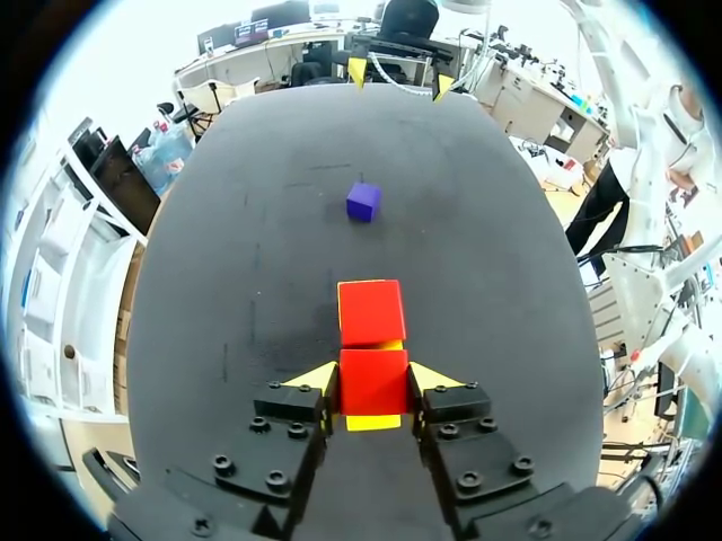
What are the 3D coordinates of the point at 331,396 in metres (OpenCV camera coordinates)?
(-0.017, 0.049, 0.087)

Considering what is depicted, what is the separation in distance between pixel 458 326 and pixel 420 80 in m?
2.796

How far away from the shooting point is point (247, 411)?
0.183 m

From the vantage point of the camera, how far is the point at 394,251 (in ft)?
0.871

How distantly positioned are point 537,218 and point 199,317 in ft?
1.637

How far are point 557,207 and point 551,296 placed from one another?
184.7 cm

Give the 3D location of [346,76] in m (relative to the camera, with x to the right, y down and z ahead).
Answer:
(-0.225, -1.784, 1.551)

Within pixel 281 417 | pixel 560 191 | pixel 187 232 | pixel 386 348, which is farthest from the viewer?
pixel 560 191

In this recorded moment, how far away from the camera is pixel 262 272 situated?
0.244m

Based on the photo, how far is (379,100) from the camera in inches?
16.53

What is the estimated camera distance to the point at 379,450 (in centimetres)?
18.0

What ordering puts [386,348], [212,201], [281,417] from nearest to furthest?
[281,417], [386,348], [212,201]

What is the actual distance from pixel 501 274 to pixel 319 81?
2.077 m

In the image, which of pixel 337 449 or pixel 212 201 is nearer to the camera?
pixel 337 449

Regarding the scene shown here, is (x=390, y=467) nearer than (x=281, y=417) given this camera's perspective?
No

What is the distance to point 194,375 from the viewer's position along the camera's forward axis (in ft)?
0.617

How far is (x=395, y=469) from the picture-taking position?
0.172m

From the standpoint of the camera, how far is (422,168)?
32.8 centimetres

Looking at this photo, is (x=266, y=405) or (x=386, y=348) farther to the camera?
(x=386, y=348)

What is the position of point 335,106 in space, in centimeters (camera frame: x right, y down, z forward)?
(-7.6, -35.2, 39.8)

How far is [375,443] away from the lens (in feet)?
0.600

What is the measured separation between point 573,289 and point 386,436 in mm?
332

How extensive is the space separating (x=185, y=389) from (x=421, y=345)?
0.873ft
